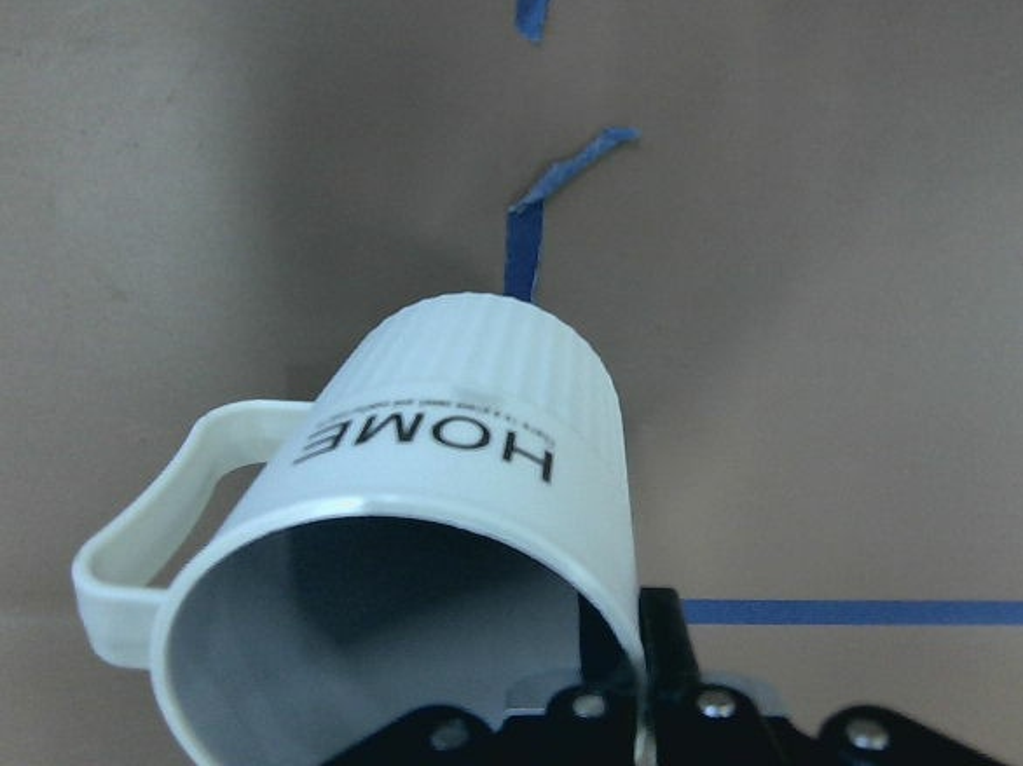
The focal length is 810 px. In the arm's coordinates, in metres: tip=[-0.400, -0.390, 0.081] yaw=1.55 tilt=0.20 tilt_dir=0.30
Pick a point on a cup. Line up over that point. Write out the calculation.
Cup: pixel (301, 618)
Where the gripper would land: (585, 449)
Gap right in the picture ≈ -0.067 m
Gap up in the picture ≈ 0.000 m
Picture right, in the arm's axes = (cos(yaw), sin(yaw)) = (cos(1.55), sin(1.55)) = (0.021, 1.000)
Picture up, in the arm's axes = (-sin(yaw), cos(yaw)) = (-1.000, 0.021)
Move = gap right × picture right + gap up × picture up = -0.067 × (0.021, 1.000) + 0.000 × (-1.000, 0.021) = (-0.001, -0.067) m
Target = tip + move = (-0.400, -0.390) + (-0.001, -0.067) = (-0.401, -0.457) m
Length of the move = √((-0.001)² + (-0.067)²) = 0.067 m
Lined up before the move (within 0.02 m)? 0.067 ≥ 0.02, so no
